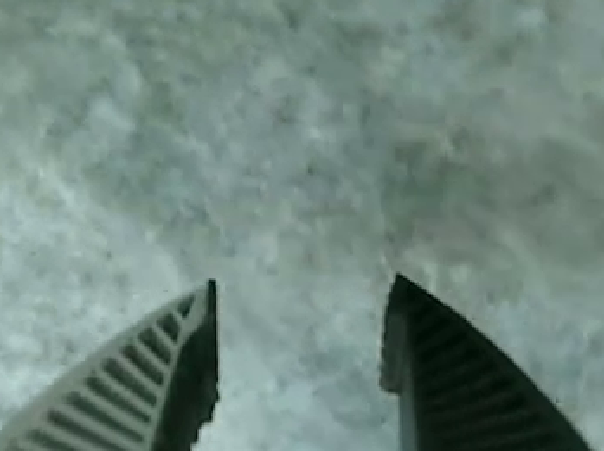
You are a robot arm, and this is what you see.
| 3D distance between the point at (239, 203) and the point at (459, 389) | 5 centimeters |
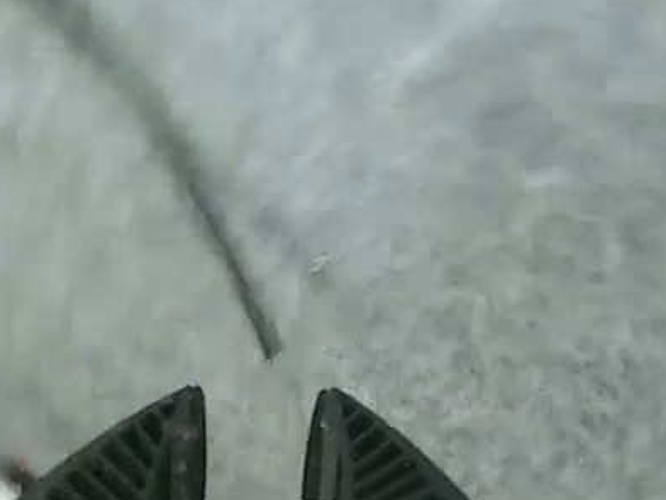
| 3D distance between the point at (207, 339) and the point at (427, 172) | 8 centimeters |
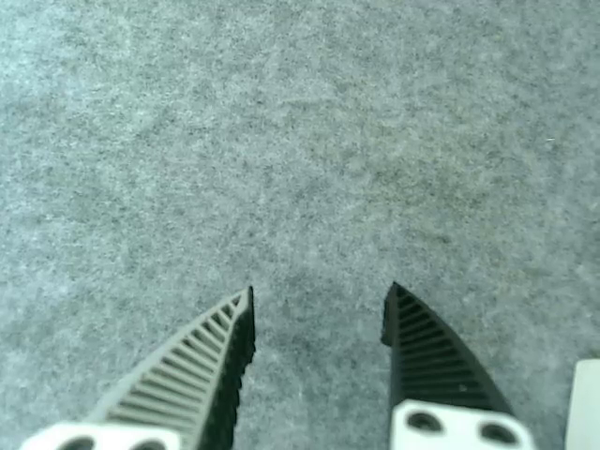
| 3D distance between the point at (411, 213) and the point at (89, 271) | 14 centimeters |
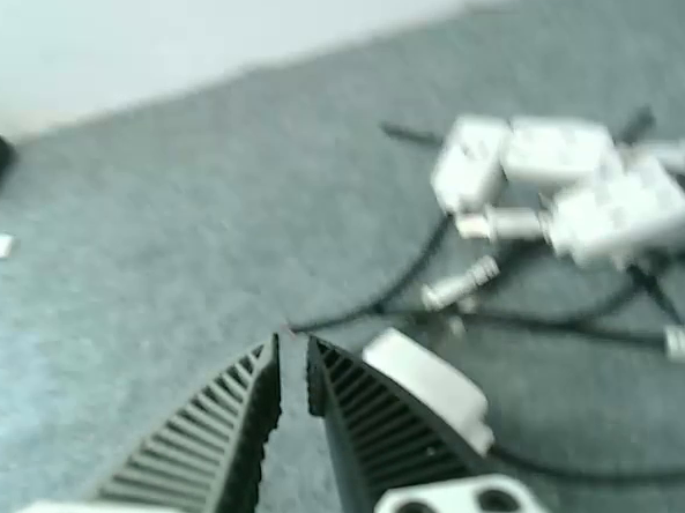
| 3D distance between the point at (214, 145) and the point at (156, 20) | 12 centimeters |
